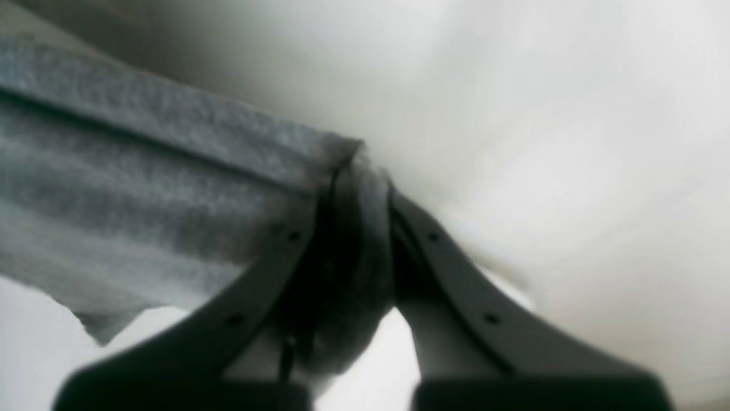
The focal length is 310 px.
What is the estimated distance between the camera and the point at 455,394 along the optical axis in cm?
3.9

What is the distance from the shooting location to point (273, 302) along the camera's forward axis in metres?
0.062

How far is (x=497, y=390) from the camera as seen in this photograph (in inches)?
1.53

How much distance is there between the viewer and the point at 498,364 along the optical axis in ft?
0.163

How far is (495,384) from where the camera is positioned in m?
0.039

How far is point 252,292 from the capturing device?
0.065 metres

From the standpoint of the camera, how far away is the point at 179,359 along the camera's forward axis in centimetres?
4.8

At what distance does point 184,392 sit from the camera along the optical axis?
0.128 ft

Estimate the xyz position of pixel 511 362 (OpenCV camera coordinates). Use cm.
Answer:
(2.2, 2.4, 4.8)

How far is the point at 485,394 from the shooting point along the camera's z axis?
0.039 m
